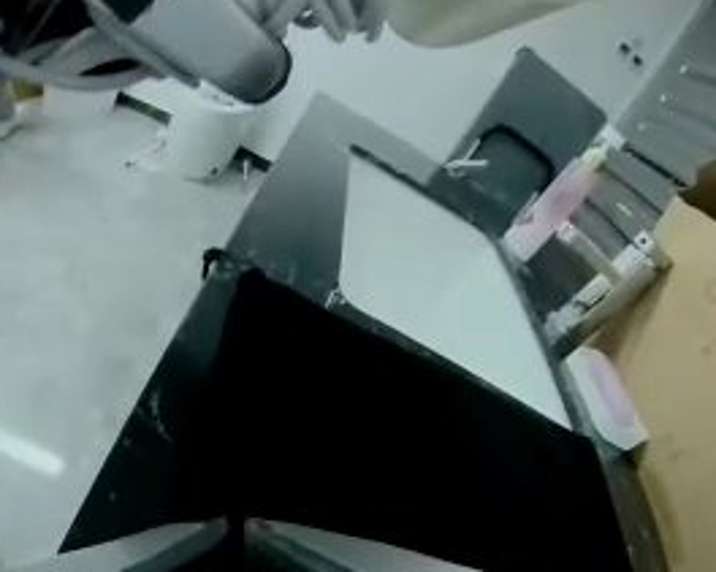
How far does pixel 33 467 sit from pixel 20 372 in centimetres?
27.8

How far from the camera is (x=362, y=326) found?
0.963 feet

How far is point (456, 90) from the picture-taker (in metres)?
2.182

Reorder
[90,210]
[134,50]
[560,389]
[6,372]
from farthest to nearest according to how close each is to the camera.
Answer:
[90,210], [6,372], [560,389], [134,50]

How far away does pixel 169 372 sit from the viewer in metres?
0.173

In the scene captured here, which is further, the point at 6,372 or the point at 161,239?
the point at 161,239

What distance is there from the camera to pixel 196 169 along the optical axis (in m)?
1.982

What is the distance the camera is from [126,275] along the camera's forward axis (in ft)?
4.174

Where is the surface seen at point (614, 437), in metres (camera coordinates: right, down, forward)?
(0.287, 0.156, 0.419)

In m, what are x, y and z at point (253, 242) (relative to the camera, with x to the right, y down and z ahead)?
(-0.074, -0.032, 0.290)

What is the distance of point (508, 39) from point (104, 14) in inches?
96.47

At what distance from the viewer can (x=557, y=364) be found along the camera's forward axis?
19.51 inches

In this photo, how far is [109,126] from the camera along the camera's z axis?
1.933 metres

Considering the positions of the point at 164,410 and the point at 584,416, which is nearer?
the point at 164,410

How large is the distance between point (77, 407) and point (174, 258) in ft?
2.471

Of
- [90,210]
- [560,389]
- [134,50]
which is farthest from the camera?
[90,210]

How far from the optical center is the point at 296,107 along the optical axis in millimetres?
2224

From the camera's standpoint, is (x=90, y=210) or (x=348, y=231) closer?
(x=348, y=231)

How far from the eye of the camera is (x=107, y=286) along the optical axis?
119.0 cm

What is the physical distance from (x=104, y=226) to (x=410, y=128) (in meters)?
1.684

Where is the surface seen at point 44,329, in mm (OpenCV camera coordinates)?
(-887, 113, 943)

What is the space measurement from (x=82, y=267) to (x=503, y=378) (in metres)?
1.341

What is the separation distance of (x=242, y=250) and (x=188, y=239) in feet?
4.881
